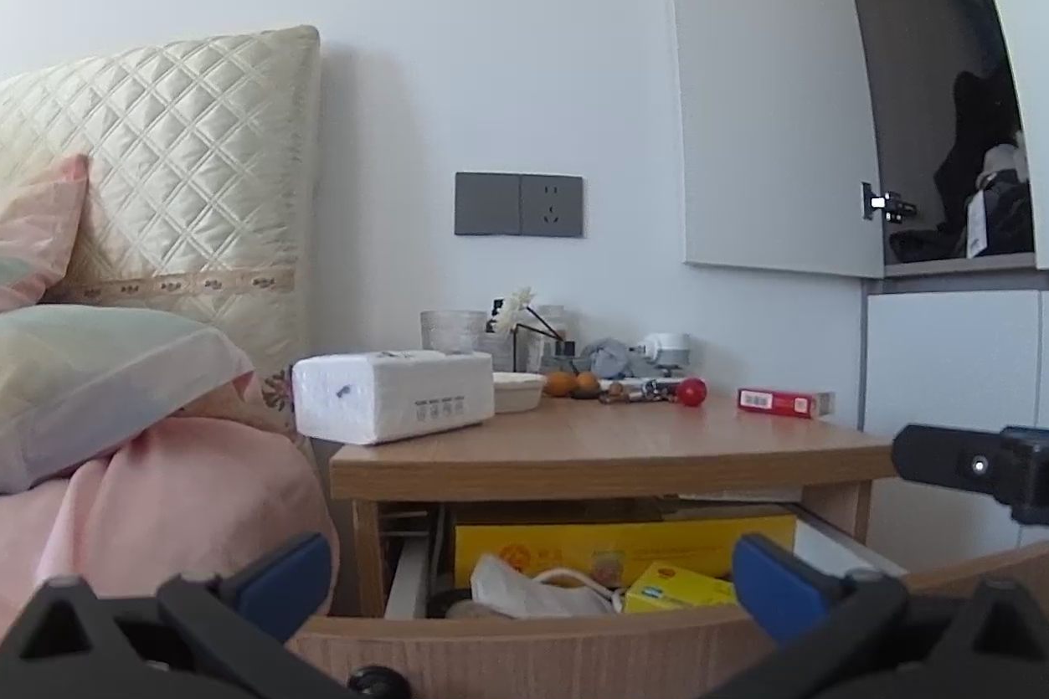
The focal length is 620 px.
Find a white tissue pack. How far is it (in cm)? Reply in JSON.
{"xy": [394, 396], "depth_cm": 40.2}
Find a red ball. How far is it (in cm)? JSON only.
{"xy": [693, 389], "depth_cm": 61.7}
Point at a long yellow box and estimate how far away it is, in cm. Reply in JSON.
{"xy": [629, 548], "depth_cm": 43.0}
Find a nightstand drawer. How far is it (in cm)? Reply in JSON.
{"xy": [545, 653], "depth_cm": 20.4}
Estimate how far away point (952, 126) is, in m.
0.848
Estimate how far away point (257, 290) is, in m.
0.625
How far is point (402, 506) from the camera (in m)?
0.422
